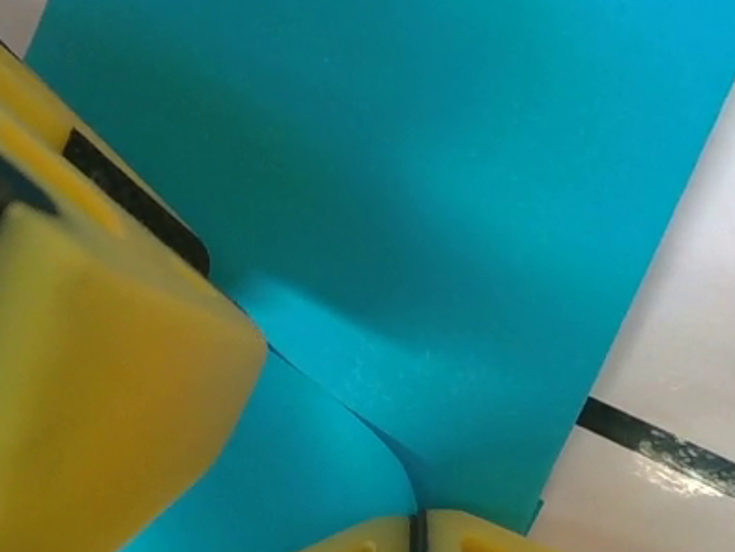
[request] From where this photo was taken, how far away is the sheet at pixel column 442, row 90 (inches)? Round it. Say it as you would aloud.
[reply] four inches
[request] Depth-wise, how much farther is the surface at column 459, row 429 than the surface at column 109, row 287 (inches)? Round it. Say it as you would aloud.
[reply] two inches
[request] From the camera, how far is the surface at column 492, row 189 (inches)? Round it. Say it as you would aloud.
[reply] four inches
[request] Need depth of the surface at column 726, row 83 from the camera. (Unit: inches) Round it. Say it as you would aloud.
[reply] four inches
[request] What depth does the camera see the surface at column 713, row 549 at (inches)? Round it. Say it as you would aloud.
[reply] three inches
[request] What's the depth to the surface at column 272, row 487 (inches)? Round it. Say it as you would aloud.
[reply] four inches
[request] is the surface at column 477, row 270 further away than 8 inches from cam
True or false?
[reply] false
